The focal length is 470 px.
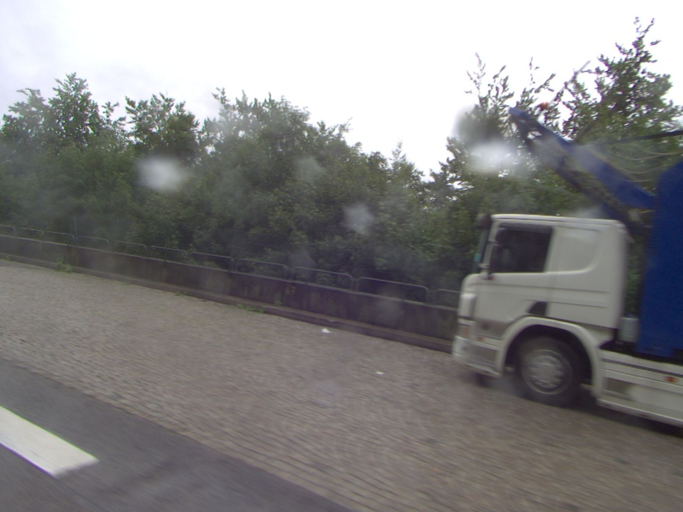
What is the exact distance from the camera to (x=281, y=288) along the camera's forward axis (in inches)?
525

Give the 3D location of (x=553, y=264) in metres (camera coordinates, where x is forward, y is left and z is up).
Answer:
(6.80, -3.02, -0.11)

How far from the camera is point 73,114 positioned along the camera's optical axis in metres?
38.9

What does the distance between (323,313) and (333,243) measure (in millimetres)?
4920

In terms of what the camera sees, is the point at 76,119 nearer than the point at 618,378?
No

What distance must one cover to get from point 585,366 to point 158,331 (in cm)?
652

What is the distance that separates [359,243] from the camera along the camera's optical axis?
656 inches

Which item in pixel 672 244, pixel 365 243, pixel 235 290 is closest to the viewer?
pixel 672 244

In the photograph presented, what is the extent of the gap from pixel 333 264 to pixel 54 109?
33507 mm

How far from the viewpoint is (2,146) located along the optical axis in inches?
1527

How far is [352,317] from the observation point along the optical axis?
1219cm

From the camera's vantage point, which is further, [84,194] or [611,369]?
[84,194]

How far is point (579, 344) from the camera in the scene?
6962 millimetres

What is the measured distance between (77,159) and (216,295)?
16.5 m

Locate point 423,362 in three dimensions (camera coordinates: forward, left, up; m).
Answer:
(8.68, -1.48, -1.87)

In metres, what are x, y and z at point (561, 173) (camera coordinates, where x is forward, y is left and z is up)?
(9.10, -4.17, 1.51)

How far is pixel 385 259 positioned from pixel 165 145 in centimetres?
2277

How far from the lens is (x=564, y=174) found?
9.05 m

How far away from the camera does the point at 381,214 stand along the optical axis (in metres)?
15.2

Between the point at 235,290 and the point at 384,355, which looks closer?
the point at 384,355

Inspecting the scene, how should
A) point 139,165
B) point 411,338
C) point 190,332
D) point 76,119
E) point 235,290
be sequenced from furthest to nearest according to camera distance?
point 76,119 → point 139,165 → point 235,290 → point 411,338 → point 190,332

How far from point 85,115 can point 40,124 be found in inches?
145

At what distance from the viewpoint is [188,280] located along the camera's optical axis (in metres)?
15.0
